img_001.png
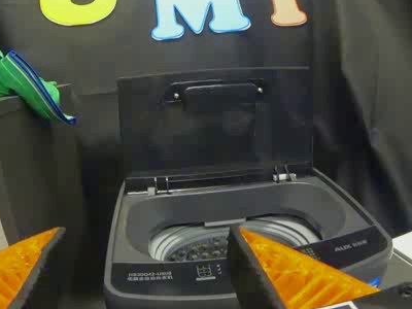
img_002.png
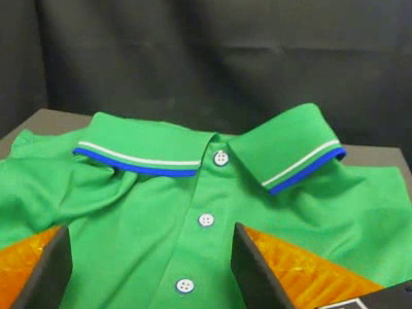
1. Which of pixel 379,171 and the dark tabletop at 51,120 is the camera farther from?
the dark tabletop at 51,120
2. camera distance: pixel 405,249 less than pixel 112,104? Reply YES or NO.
YES
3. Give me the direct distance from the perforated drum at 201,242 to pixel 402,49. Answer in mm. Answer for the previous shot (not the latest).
965 millimeters
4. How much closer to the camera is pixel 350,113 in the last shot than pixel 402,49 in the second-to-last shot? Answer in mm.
157 millimeters
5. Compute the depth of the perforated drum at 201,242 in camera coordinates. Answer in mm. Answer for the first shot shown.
595 millimeters
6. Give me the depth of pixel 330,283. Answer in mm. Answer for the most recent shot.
105 millimeters
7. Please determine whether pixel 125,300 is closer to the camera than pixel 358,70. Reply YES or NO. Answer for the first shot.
YES
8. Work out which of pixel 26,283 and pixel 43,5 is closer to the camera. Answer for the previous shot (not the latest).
pixel 26,283
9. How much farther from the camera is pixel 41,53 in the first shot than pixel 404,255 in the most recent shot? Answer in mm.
805 millimeters
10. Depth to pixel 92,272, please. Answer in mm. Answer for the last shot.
166 millimeters
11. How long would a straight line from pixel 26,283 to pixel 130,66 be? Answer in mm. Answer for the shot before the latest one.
1055 millimeters
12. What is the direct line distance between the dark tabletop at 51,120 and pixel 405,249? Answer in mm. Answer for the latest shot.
360 millimeters
